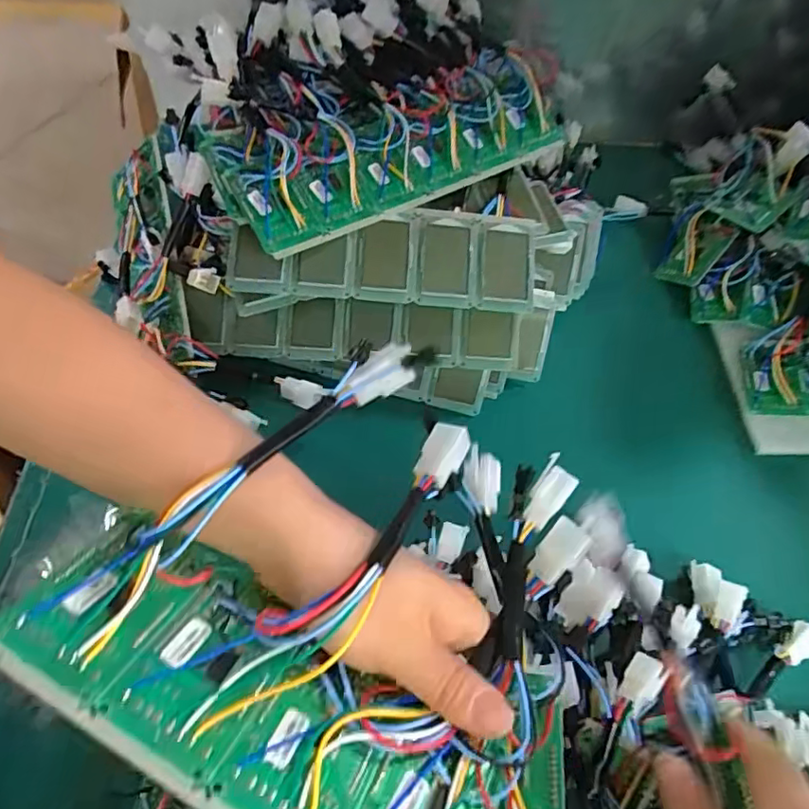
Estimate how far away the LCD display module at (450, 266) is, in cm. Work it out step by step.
Endpoints: (450, 213), (445, 306)
True span ~ 7.5 cm
Span in pixels = sqrt((450 - 445)**2 + (306 - 213)**2) = 93 px
Focal length ~ 600 px
Depth = focal length * true span / span in pixels = 600 * 7.5 / 93 = 48.4 cm
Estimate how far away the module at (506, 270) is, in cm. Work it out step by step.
Endpoints: (510, 218), (503, 311)
True span ~ 7.6 cm
Span in pixels = sqrt((510 - 503)**2 + (311 - 218)**2) = 93 px
Depth = focal length * true span / span in pixels = 600 * 7.6 / 93 = 49.0 cm
